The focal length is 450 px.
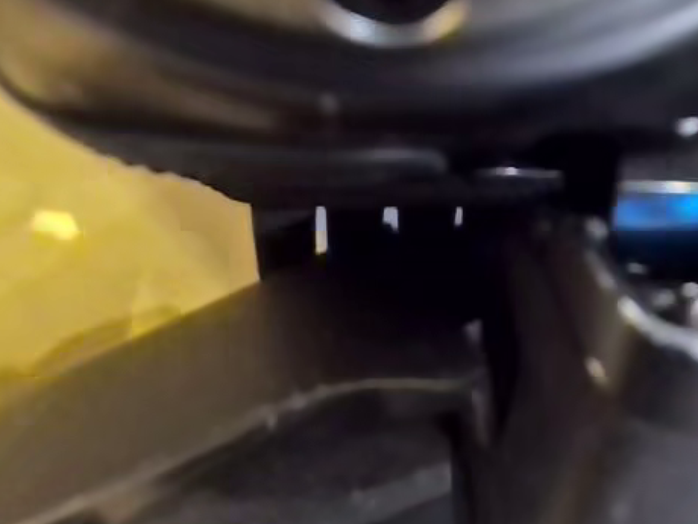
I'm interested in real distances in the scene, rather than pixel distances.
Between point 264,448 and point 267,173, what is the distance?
4.3cm

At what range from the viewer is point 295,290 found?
87mm

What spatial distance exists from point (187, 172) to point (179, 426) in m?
0.041

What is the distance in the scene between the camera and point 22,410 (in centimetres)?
9.2

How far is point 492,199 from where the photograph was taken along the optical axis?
61 mm

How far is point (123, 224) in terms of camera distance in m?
0.208

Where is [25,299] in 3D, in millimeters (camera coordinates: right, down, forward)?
(-106, 13, 162)

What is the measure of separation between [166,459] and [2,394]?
0.109 meters

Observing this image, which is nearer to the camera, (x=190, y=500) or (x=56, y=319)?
(x=190, y=500)

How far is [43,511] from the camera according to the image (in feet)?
0.250

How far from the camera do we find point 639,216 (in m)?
0.049

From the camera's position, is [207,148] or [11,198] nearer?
[207,148]

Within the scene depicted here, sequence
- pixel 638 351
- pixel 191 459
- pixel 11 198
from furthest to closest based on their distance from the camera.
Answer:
pixel 11 198
pixel 191 459
pixel 638 351

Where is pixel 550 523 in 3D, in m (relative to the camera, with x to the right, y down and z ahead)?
(0.027, 0.035, 0.057)

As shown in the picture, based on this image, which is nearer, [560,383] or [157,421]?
[560,383]

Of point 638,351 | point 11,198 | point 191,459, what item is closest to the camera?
point 638,351

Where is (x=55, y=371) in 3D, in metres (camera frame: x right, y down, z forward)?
(-0.100, 0.038, 0.167)

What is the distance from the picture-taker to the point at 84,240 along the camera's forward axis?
0.188m

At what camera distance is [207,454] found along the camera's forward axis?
0.074 meters

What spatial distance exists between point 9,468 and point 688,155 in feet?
0.375

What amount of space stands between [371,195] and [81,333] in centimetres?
15.7

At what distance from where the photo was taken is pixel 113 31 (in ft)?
0.161

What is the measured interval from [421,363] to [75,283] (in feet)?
0.517
